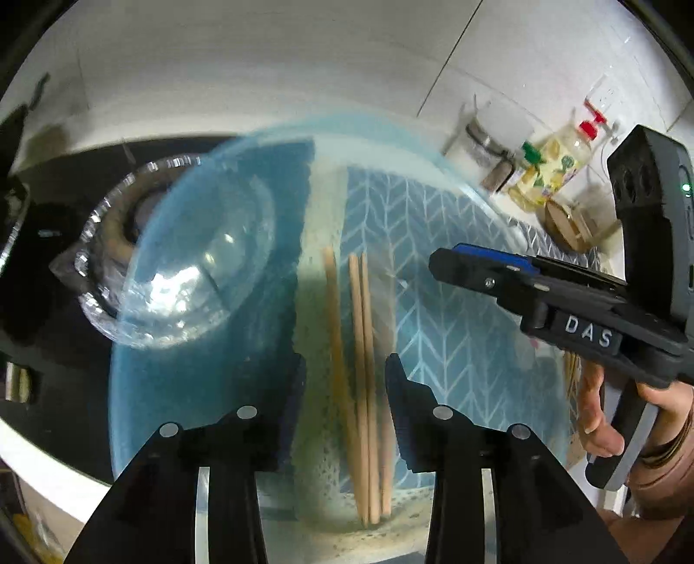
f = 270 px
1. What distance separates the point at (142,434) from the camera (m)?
0.139 m
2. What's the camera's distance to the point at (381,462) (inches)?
7.2 in
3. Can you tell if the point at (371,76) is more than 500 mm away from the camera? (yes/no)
no
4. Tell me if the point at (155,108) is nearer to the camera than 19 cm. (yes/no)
no
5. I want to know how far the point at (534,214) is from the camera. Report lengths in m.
0.429 m
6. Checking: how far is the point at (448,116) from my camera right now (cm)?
34.4 cm
